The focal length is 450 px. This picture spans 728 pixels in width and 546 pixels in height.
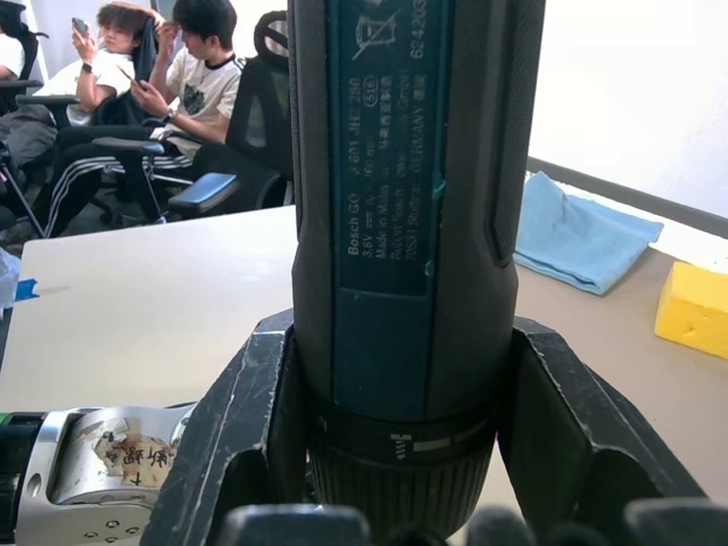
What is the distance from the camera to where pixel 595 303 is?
0.501 m

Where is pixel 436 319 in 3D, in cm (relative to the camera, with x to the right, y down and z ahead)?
(1.0, 0.7, 6.3)

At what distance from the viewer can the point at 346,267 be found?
0.064m

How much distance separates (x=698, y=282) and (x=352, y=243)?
54.0 cm

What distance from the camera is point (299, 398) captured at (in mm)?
76

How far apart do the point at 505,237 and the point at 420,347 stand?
0.020 meters

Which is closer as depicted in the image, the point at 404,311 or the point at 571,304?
the point at 404,311

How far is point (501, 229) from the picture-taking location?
0.063m

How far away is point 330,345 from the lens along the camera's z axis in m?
0.069

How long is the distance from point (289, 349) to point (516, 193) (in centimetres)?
4.3

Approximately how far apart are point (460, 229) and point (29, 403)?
1.255 feet

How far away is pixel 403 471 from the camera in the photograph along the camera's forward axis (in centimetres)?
7.3

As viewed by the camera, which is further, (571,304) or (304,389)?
(571,304)

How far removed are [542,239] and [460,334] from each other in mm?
582

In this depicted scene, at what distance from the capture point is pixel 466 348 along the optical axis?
0.066m

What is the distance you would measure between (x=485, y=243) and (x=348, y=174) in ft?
0.069

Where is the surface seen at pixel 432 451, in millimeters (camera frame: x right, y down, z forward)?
(11, 30, 72)

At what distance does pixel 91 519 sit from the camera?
18.6 cm

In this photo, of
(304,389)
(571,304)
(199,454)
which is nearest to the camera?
(199,454)

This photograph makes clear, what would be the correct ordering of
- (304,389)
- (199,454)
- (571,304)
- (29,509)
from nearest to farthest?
(199,454), (304,389), (29,509), (571,304)

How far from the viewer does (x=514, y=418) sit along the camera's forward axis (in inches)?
3.03

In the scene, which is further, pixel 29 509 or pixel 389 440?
pixel 29 509

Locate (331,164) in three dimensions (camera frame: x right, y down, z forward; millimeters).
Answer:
(-4, -14, 61)
